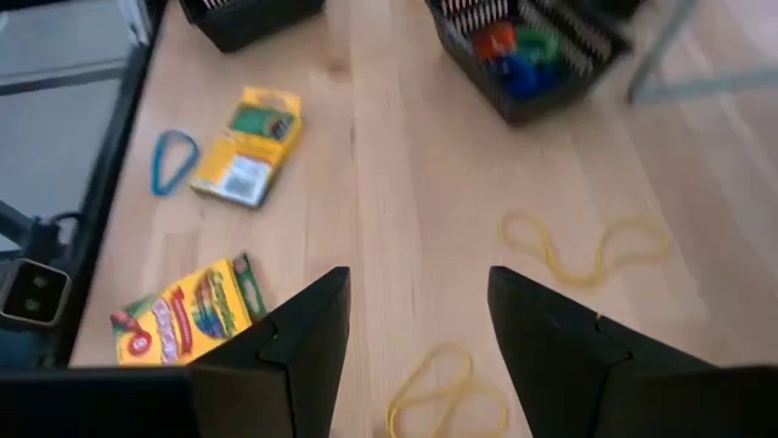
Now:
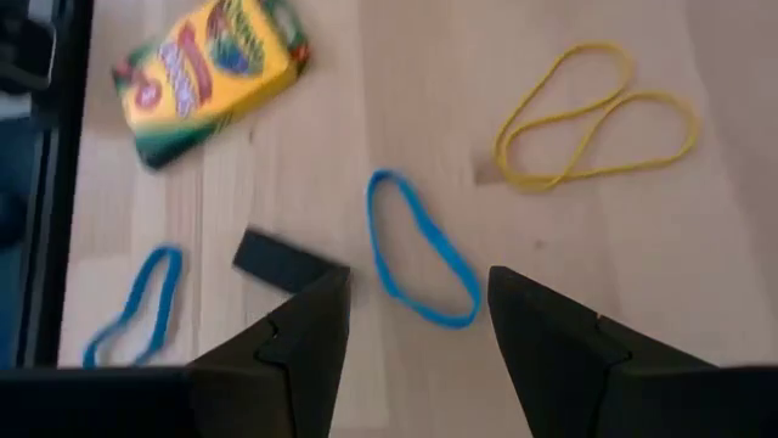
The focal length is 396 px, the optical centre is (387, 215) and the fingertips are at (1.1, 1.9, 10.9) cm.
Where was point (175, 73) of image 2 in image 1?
[164, 328]
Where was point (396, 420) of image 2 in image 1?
out of view
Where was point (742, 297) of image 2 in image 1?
out of view
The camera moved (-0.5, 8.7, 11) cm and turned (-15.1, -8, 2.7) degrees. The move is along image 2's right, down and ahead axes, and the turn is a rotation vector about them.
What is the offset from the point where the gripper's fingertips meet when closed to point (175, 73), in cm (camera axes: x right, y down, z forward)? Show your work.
In image 1: (164, 328)
Lens distortion: small
With the camera's turn undone = (164, 328) rotated by (15.1, 8, -2.7) degrees = (242, 225)
Disparity in y = 225 - 73 = 152 px
Pixels from centre = 225 - 215 = 10 px
Depth = (focal length * move down - pixels from centre * move ahead) / disparity = (396 * 8.7 - 10 * 11) / 152 = (3445.2 - 110) / 152 = 3335.2 / 152 = 21.9 cm
Right of the camera ~ -11.8 cm
Down from the camera ~ -8.0 cm
Offset = (right, down, depth) - fingertips = (-11.8, -8.0, 21.9) - (1.1, 1.9, 10.9) = (-12.9, -9.9, 11.0) cm
Is that point where the fingertips would close? no
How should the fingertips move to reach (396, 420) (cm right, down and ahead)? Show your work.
In image 1: out of view, so can't triangulate
Estimated depth ~ 16.1 cm
Right of the camera = (x - centre x) * depth / focal length = (396 - 387) * 16.1 / 396 = 0.4 cm
Down from the camera = (y - centre y) * depth / focal length = (420 - 215) * 16.1 / 396 = 8.3 cm
Offset = (right, down, depth) - fingertips = (0.4, 8.3, 16.1) - (1.1, 1.9, 10.9) = (-0.7, 6.4, 5.2) cm
Is that point where the fingertips would close? no
